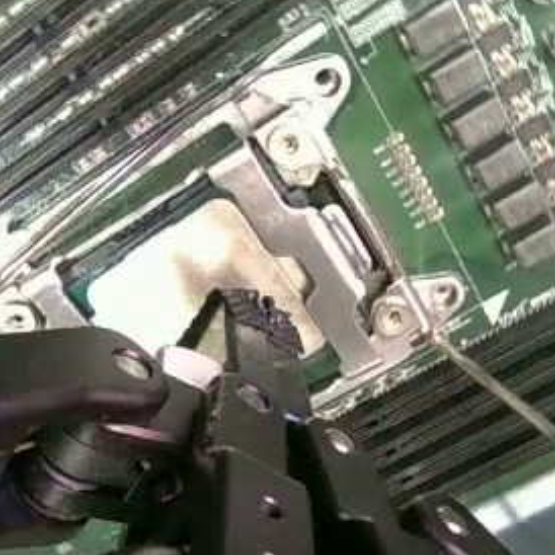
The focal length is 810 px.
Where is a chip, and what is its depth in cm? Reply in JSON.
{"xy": [432, 33], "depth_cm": 14.8}
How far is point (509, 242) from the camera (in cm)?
17.5
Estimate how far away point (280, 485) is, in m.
0.10
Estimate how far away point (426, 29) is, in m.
0.15
